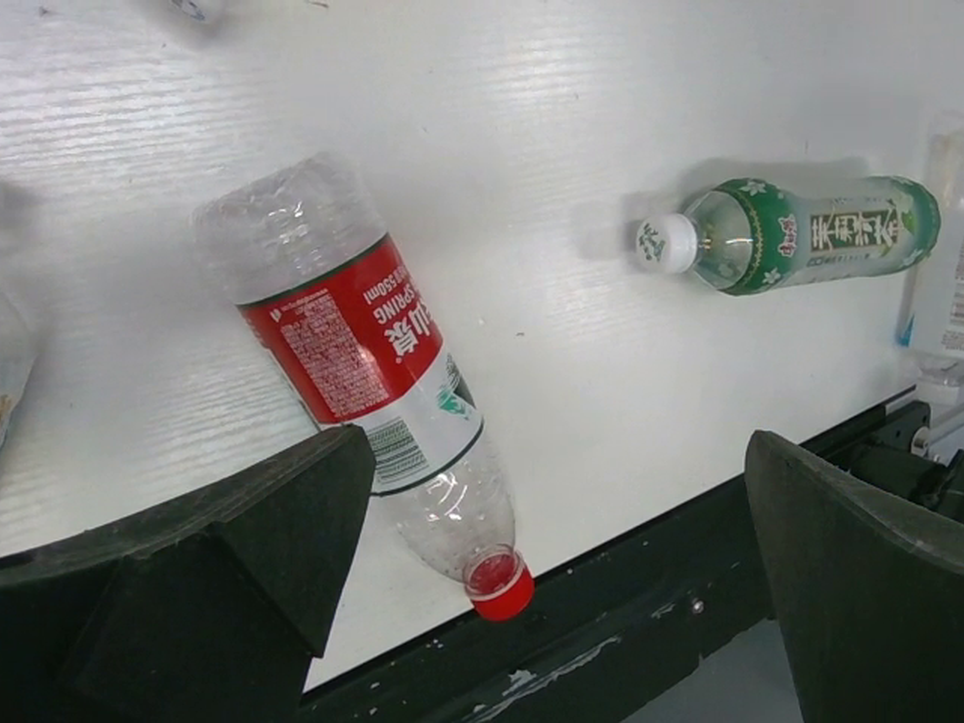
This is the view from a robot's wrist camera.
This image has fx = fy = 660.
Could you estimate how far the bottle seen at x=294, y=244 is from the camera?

Approx. 22.0 cm.

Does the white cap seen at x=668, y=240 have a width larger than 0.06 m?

Nope.

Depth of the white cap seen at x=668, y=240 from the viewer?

Approx. 32.6 cm.

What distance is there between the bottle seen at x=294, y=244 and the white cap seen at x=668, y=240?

Approx. 17.8 cm.

